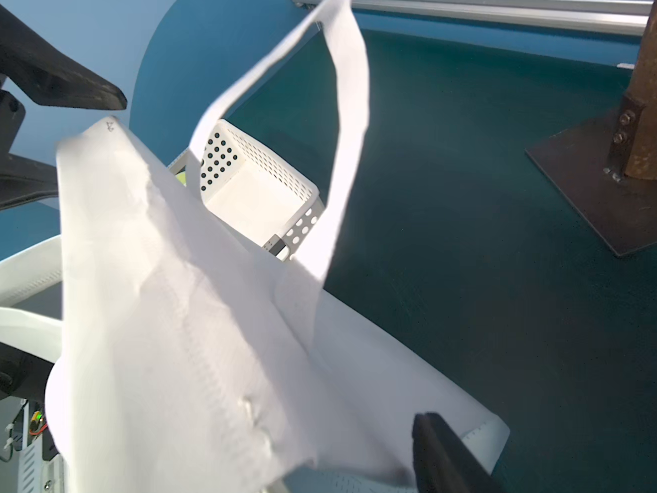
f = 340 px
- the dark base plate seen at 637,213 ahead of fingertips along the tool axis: 216 mm
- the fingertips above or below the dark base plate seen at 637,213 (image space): Below
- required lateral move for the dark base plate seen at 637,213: Right
